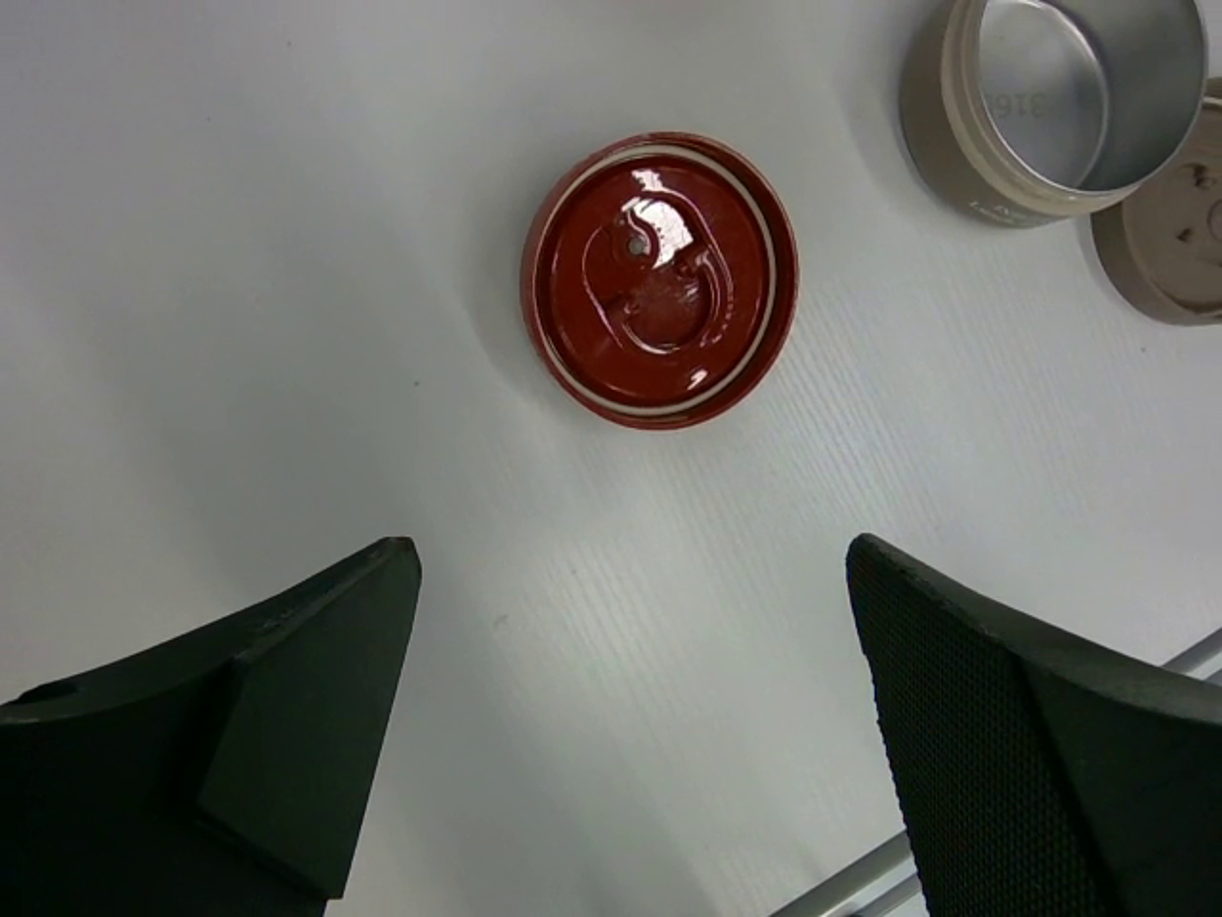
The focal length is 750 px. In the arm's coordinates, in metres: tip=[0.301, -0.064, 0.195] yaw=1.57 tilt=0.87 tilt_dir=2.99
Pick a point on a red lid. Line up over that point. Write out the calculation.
Red lid: at (659, 268)
Going straight down, the gripper lands at: (561, 497)
Offset right in the picture ≈ 0.039 m
Offset up in the picture ≈ 0.095 m
Picture right, in the arm's axes = (cos(yaw), sin(yaw)) = (cos(1.57), sin(1.57)) = (0.001, 1.000)
Picture up, in the arm's axes = (-sin(yaw), cos(yaw)) = (-1.000, 0.001)
Move = offset right * picture right + offset up * picture up = 0.039 * (0.001, 1.000) + 0.095 * (-1.000, 0.001) = (-0.095, 0.039) m
Target = tip + move = (0.301, -0.064) + (-0.095, 0.039) = (0.206, -0.025) m
Distance to move = sqrt((-0.095)^2 + 0.039^2) = 0.103 m
Lined up already (within 0.02 m)? 0.103 >= 0.02, so no
